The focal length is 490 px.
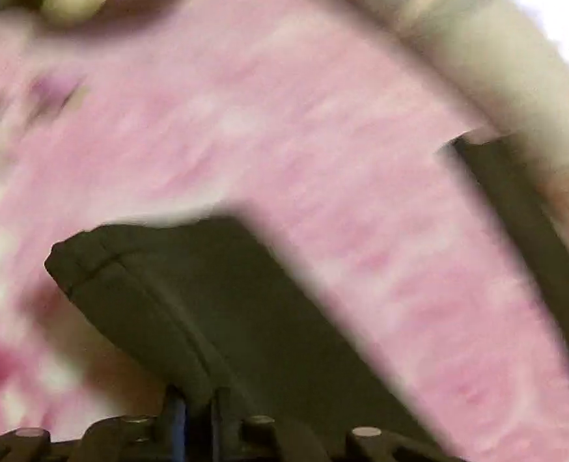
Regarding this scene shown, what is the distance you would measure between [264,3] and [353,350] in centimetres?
41.1

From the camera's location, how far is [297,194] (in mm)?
310

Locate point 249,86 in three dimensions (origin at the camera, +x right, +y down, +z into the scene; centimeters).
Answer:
(-2.5, -11.3, 36.8)

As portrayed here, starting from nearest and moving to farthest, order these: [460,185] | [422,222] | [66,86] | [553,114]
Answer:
1. [66,86]
2. [422,222]
3. [460,185]
4. [553,114]

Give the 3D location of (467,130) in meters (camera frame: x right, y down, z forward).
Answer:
(0.216, -0.118, 0.531)

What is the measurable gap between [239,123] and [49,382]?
21.9cm

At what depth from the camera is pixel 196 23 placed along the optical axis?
403 millimetres

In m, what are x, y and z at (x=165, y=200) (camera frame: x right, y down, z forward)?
(-0.063, -0.017, 0.254)

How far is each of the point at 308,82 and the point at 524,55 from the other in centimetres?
34.3

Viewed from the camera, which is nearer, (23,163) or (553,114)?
(23,163)

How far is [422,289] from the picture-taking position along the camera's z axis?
12.41 inches

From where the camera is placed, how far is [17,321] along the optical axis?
0.173m

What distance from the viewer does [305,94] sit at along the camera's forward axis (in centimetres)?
40.1

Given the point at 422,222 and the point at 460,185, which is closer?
the point at 422,222

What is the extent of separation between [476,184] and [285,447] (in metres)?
0.422

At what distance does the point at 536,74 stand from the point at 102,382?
60.4 cm

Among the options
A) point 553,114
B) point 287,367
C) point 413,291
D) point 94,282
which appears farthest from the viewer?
point 553,114

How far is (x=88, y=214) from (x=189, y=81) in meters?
0.154

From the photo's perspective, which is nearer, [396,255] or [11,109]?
[11,109]

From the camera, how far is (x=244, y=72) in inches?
14.91

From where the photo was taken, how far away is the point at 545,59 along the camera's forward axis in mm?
616

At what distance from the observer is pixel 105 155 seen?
0.833 feet

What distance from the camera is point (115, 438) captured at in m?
0.085
